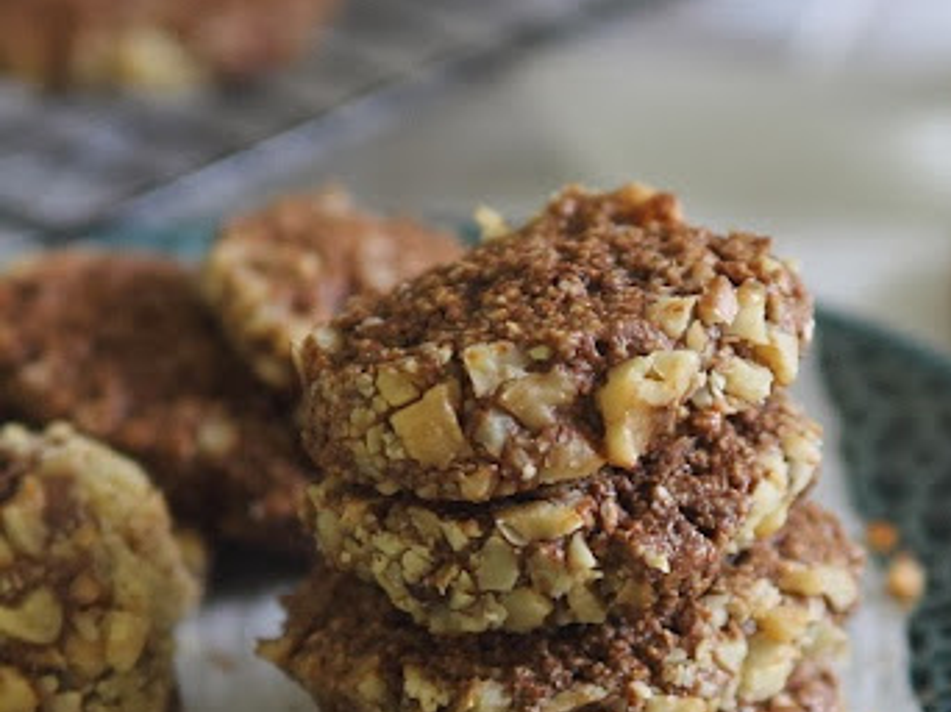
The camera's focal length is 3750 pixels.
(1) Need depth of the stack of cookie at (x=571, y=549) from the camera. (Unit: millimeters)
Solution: That's 379 millimeters.
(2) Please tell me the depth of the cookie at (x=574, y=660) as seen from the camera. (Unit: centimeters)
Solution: 38.8 centimeters.
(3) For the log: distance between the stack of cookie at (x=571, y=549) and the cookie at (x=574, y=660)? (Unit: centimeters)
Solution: Around 1.5 centimeters, point to point.
